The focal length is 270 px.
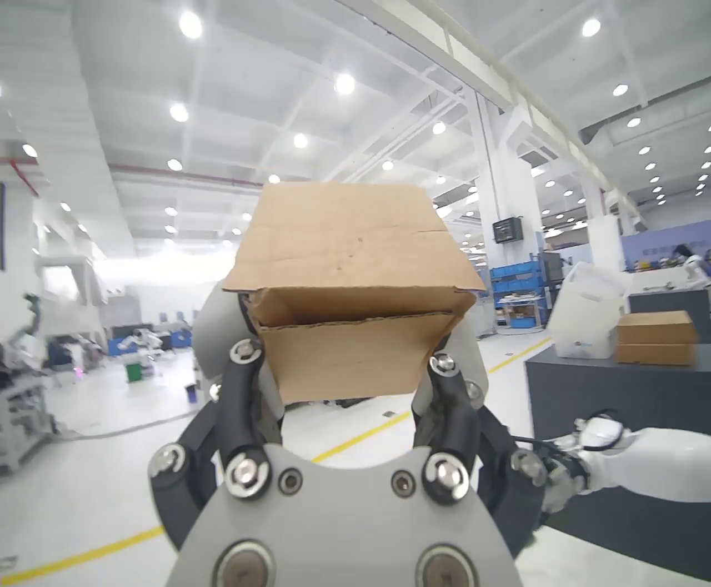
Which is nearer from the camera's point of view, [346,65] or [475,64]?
[475,64]

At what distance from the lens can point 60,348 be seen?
6575mm

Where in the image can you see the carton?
(345, 277)

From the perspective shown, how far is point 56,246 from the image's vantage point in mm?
6771

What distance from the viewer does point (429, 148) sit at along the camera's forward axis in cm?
776.0

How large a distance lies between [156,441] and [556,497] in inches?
141.63

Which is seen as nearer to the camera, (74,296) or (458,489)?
(458,489)

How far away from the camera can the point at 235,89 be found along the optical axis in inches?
223.11

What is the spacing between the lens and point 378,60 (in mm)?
5527

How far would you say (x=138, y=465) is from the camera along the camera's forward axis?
2281mm

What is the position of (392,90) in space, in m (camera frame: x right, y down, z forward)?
(1.133, -5.034, 6.295)

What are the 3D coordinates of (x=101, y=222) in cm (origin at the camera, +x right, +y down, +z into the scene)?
(-696.7, -212.4, 715.6)

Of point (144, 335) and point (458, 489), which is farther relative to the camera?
point (144, 335)

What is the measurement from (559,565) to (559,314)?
2.831ft

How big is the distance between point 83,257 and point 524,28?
1204.2 cm

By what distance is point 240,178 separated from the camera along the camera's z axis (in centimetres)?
814.1

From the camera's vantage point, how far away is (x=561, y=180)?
8.516 meters

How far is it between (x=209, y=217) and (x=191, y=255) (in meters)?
1.480
